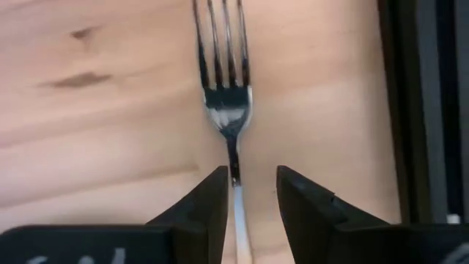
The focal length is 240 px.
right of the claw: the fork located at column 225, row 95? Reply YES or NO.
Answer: NO
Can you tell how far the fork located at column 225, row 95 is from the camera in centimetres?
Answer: 11.2
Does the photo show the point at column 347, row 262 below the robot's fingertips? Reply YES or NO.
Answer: YES
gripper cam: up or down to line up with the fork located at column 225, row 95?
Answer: up
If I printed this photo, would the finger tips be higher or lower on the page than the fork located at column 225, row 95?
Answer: lower
